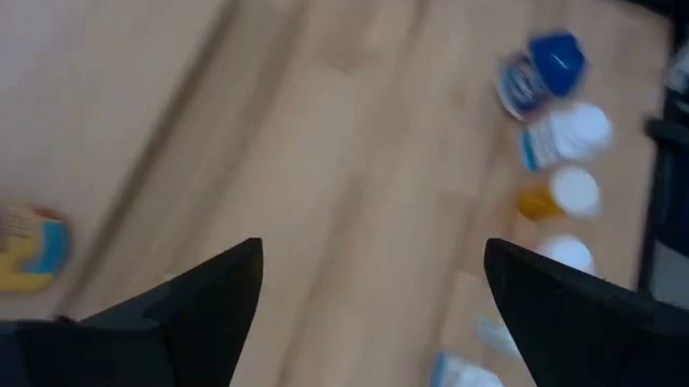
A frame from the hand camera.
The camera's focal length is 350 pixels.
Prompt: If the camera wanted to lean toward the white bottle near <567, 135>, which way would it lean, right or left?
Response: right

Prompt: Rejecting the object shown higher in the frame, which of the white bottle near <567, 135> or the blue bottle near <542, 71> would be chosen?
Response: the white bottle

